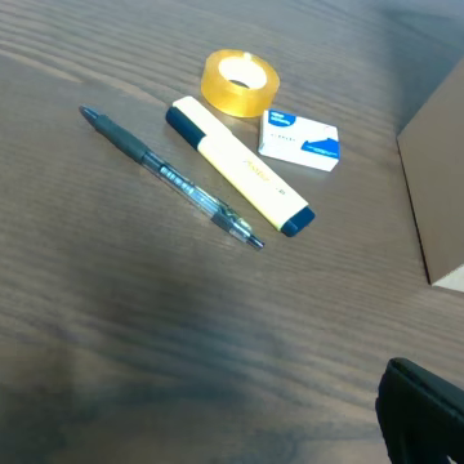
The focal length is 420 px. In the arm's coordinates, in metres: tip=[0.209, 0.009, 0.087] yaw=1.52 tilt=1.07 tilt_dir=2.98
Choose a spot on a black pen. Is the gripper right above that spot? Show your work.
Black pen: at (133, 147)
Going straight down, the gripper lands at: (131, 443)
Offset right in the image ≈ -0.013 m
Offset up in the image ≈ 0.161 m
Image right, in the arm's axes = (cos(yaw), sin(yaw)) = (cos(1.52), sin(1.52)) = (0.051, 0.999)
Image up, in the arm's axes = (-sin(yaw), cos(yaw)) = (-0.999, 0.051)
Move = offset right × image right + offset up × image up = -0.013 × (0.051, 0.999) + 0.161 × (-0.999, 0.051) = (-0.162, -0.005) m
Target = tip + move = (0.209, 0.009) + (-0.162, -0.005) = (0.047, 0.004) m
Distance to move = √((-0.162)² + (-0.005)²) = 0.162 m
Lined up (within 0.02 m)? 0.162 ≥ 0.02, so no
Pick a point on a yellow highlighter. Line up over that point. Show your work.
Yellow highlighter: at (248, 173)
Going straight down, the gripper lands at: (131, 443)
Offset right in the image ≈ 0.058 m
Offset up in the image ≈ 0.149 m
Image right, in the arm's axes = (cos(yaw), sin(yaw)) = (cos(1.52), sin(1.52)) = (0.051, 0.999)
Image up, in the arm's axes = (-sin(yaw), cos(yaw)) = (-0.999, 0.051)
Move = offset right × image right + offset up × image up = 0.058 × (0.051, 0.999) + 0.149 × (-0.999, 0.051) = (-0.146, 0.066) m
Target = tip + move = (0.209, 0.009) + (-0.146, 0.066) = (0.063, 0.075) m
Distance to move = √((-0.146)² + 0.066²) = 0.160 m
Lined up before the move (within 0.02 m)? 0.160 ≥ 0.02, so no
